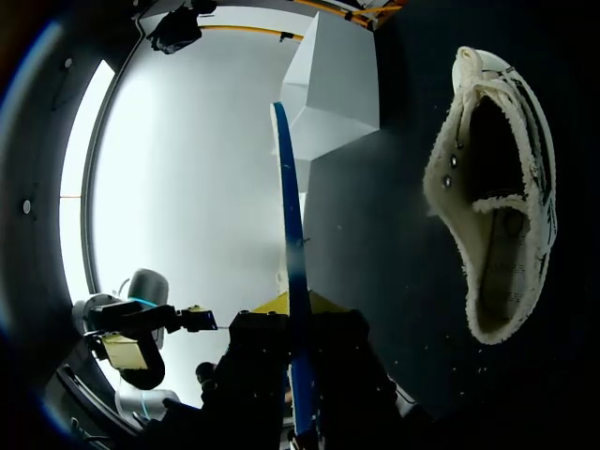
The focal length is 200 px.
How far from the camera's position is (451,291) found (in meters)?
0.163

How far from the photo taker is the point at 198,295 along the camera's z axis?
129.8 cm

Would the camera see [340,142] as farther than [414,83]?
Yes

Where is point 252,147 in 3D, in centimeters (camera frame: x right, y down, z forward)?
(-35.9, -55.9, 136.6)

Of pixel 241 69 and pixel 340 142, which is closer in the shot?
pixel 340 142

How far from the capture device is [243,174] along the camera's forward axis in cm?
136.7

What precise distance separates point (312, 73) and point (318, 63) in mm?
31

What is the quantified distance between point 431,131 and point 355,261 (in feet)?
0.867

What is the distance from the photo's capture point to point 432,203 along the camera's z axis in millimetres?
112

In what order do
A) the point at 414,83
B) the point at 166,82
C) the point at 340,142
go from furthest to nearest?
the point at 166,82
the point at 340,142
the point at 414,83

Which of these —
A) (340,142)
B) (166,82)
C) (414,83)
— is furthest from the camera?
(166,82)

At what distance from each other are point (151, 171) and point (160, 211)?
32.6 cm

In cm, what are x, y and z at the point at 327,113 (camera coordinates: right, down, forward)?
(4.4, -17.9, 28.8)

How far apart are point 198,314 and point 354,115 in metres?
0.361

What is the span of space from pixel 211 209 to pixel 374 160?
1.257 m

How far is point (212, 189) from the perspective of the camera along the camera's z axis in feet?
4.302

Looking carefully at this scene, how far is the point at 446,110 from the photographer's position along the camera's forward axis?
0.552 ft

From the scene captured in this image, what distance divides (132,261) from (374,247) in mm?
1673

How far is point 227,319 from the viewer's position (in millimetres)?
1359

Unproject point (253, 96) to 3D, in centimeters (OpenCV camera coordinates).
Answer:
(-37.9, -101.4, 131.7)

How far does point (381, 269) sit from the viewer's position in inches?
11.52

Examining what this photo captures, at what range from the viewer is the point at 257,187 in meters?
1.401
